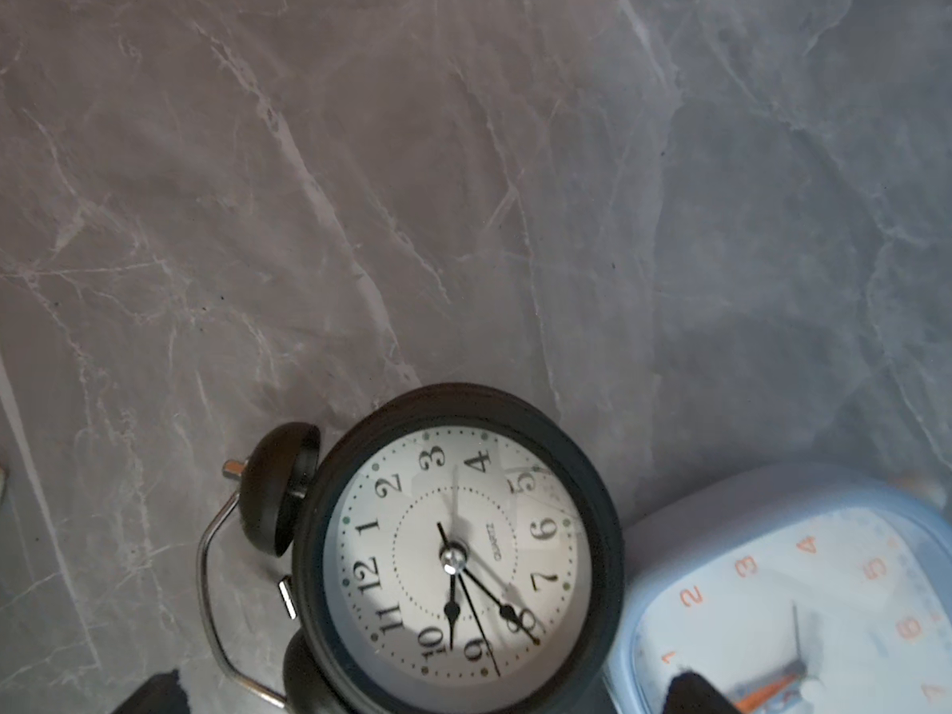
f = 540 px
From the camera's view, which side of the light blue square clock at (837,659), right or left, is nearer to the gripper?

left

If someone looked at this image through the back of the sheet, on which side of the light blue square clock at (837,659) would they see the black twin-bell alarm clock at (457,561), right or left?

right

